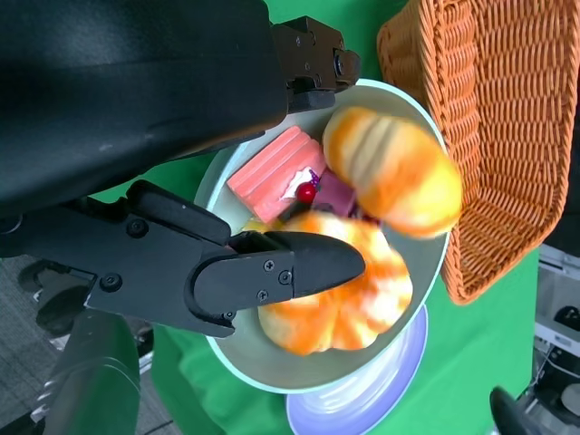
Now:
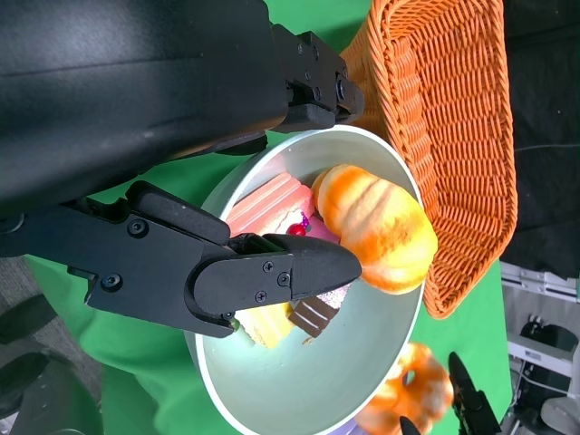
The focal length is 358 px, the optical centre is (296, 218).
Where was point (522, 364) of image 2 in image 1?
[549, 348]
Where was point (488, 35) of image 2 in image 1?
[564, 3]
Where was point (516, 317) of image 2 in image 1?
[552, 301]
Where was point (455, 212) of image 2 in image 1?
[496, 196]
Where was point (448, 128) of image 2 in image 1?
[501, 105]
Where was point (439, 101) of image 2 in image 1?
[495, 75]
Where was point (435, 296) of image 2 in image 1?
[458, 283]
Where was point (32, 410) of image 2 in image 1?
[80, 336]
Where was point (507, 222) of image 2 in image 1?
[551, 212]
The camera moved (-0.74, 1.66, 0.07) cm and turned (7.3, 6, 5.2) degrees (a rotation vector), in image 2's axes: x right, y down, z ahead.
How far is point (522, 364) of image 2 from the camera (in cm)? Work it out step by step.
Match in image 1: (549, 348)
Lens distortion: small
Corrected for the turn = (549, 348) rotated by (-7.3, -6, -5.2) degrees = (520, 369)
Parallax in y = 369 - 364 = 5 px, too small to triangulate
Estimated depth ≈ 142.6 cm
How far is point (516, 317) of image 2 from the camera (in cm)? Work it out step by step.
Match in image 1: (552, 301)
Lens distortion: small
Corrected for the turn = (552, 301) rotated by (-7.3, -6, -5.2) degrees = (514, 322)
Parallax in y = 322 - 317 = 5 px, too small to triangulate
Estimated depth ≈ 178.5 cm
